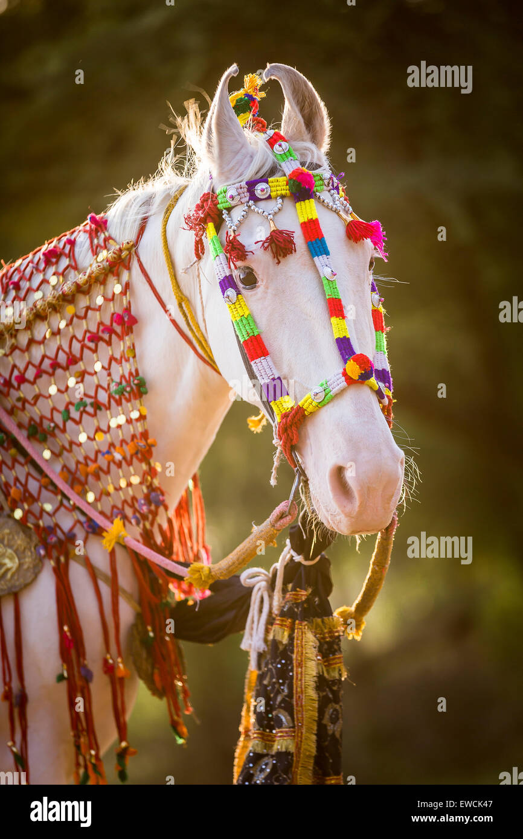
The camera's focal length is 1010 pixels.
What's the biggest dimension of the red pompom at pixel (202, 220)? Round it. 10 centimetres
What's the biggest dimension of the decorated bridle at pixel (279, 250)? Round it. 59 centimetres
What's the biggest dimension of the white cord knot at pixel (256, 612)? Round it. 17 centimetres
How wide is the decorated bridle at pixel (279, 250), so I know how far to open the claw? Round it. 25 centimetres
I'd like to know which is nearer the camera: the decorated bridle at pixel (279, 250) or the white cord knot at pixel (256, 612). the decorated bridle
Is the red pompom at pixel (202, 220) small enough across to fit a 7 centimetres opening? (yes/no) yes
